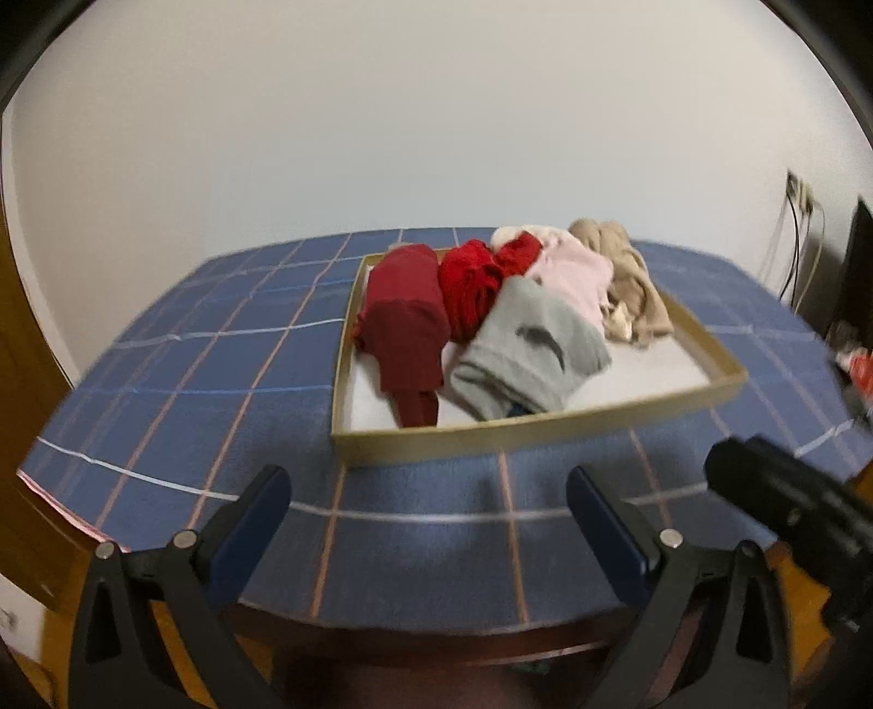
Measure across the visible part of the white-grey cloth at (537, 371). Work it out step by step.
Real span ≈ 6.6 cm
Endpoints: (481, 326), (568, 397)
Span in the image = sqrt((568 - 481)^2 + (397 - 326)^2) = 112 px
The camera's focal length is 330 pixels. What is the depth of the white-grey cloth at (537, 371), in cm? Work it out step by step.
Distance from the camera = focal length * real span / span in the image = 330 * 6.6 / 112 = 19.4 cm
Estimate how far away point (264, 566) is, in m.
0.132
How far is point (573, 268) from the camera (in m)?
0.232
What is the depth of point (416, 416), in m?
0.191
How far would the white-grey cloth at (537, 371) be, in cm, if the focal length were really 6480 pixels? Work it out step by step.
Distance from the camera = focal length * real span / span in the image = 6480 * 6.6 / 112 = 381.9 cm
